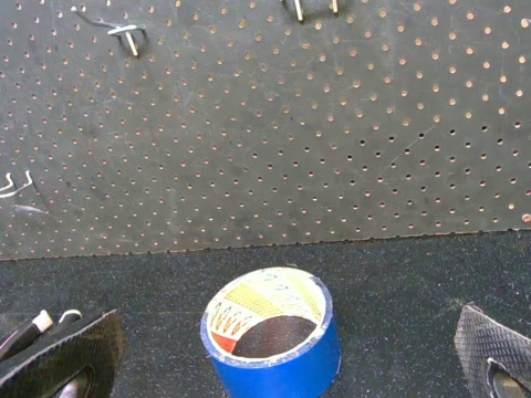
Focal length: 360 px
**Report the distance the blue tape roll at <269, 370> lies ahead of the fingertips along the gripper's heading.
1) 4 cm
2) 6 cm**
2) 6 cm

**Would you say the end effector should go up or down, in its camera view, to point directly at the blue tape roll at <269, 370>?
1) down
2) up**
1) down

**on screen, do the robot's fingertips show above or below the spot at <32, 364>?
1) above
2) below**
1) above

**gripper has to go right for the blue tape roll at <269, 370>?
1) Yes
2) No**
2) No

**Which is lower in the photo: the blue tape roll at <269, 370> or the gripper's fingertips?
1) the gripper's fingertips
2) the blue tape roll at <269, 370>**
2) the blue tape roll at <269, 370>

